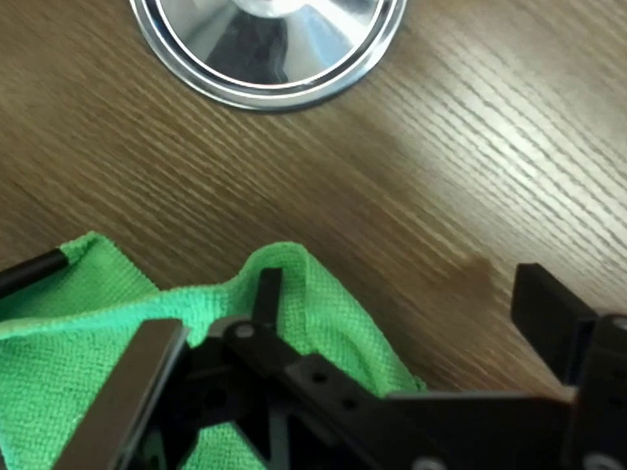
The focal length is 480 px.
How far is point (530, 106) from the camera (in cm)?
18.8
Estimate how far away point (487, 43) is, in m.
0.19
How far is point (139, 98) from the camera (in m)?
0.19
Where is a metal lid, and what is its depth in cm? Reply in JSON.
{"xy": [268, 54], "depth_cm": 18.4}
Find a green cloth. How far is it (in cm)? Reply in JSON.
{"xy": [48, 337], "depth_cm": 17.8}
